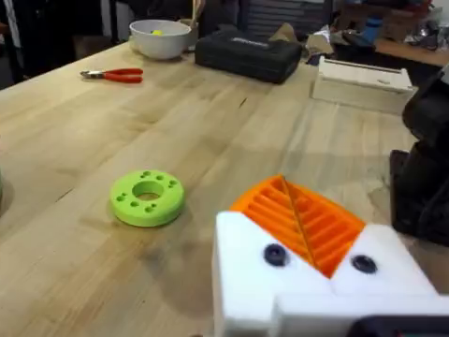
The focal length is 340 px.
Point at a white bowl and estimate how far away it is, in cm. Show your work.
Location: (162, 47)
Edge pixels: (134, 39), (187, 39)
Size in pixels = 187 − 134 = 53 px
Actual size ≈ 12.9 cm
Distance = focal length × actual size / size in pixels = 340 × 12.9 / 53 = 82.8 cm
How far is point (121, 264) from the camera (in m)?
0.34
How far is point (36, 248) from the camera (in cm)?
35.2
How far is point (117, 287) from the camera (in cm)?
32.2
